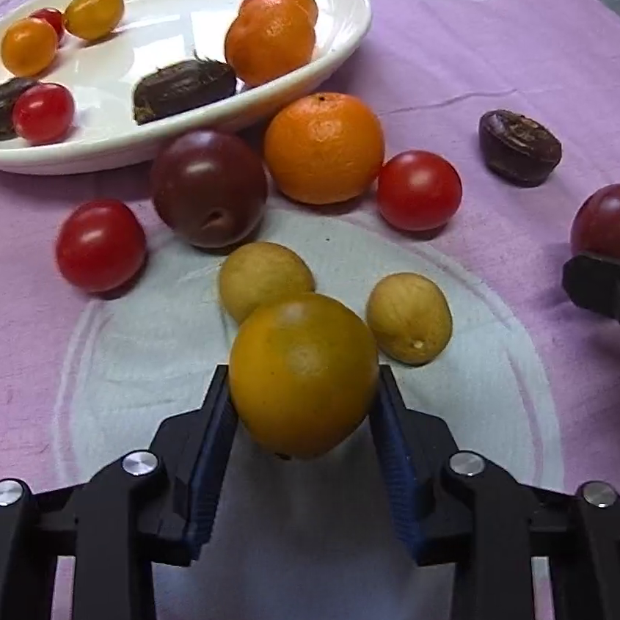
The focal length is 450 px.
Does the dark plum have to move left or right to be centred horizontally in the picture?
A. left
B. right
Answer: B
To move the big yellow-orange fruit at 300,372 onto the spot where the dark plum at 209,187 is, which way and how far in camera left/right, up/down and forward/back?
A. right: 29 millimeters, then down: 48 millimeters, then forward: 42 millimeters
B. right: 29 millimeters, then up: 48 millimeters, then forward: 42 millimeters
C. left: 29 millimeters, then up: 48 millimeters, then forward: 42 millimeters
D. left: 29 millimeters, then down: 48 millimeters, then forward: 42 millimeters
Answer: C
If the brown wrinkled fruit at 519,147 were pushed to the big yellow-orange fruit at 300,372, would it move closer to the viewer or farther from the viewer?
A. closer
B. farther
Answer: A
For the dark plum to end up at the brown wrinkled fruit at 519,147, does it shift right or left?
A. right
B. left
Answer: A
